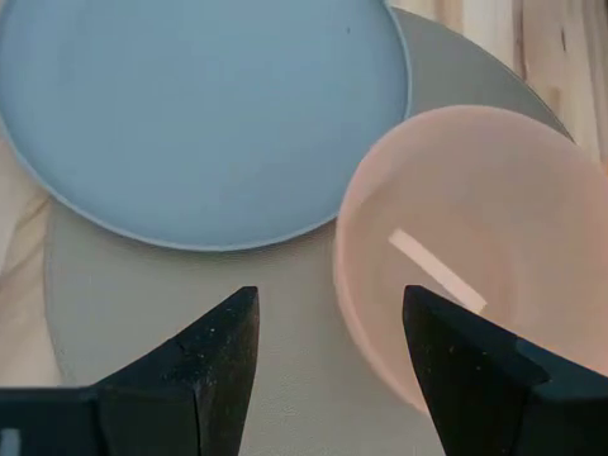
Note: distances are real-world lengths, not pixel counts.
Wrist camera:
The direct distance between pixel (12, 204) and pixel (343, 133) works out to 21 cm.
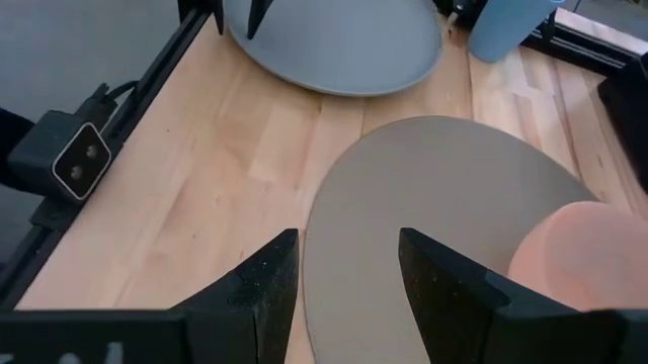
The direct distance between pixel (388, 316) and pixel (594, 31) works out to 66 cm.
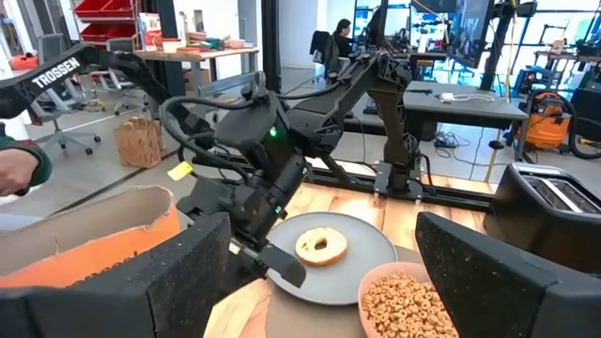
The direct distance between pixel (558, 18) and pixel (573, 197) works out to 482 cm.
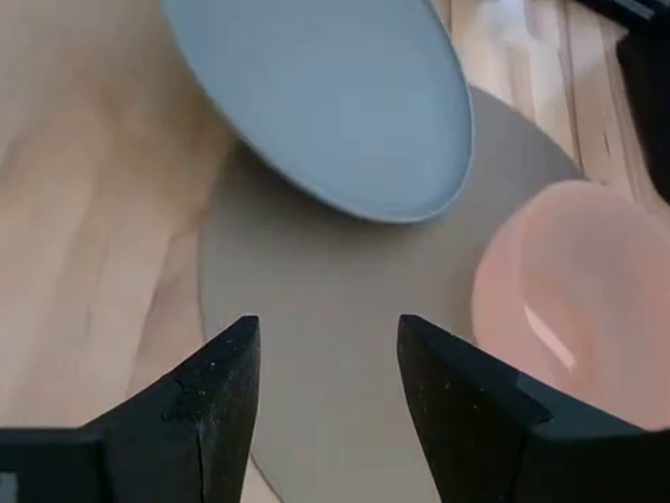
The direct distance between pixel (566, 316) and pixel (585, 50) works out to 34 cm.
